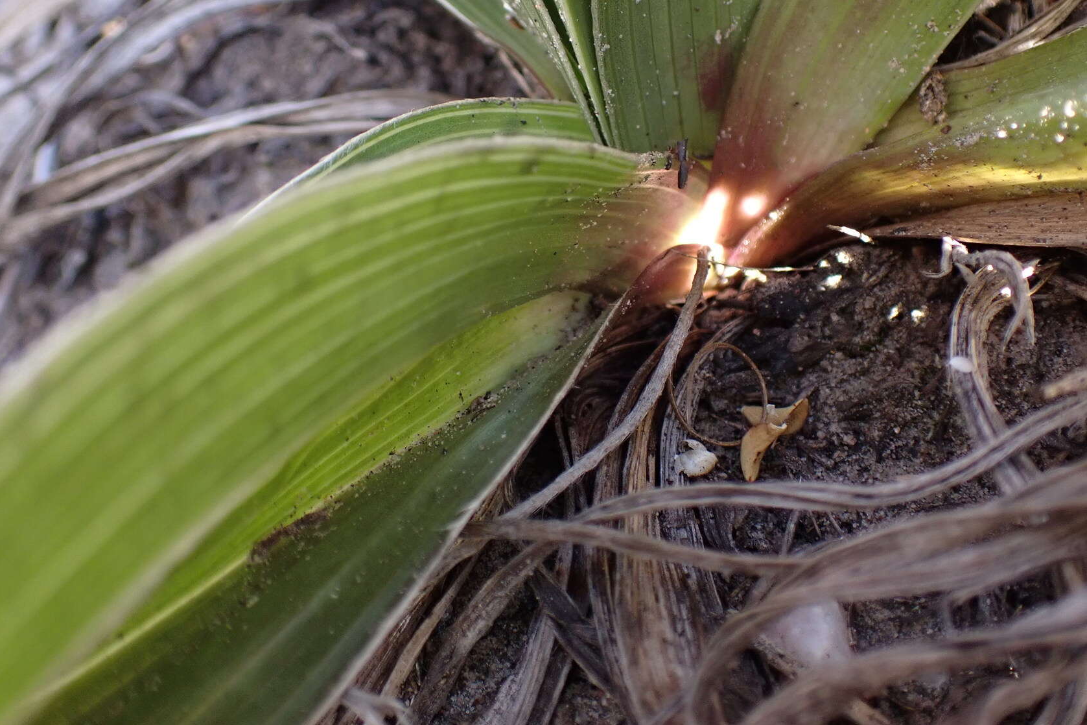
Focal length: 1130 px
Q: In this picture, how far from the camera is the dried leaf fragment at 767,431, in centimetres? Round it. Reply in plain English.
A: From where the picture was taken, the dried leaf fragment at 767,431 is about 11 cm away.
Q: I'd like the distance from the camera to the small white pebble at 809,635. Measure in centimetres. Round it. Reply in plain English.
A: Relative to the camera, the small white pebble at 809,635 sits at a depth of 10 cm.
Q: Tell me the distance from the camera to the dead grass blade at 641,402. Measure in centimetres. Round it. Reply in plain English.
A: The camera sees the dead grass blade at 641,402 at a depth of 11 cm.
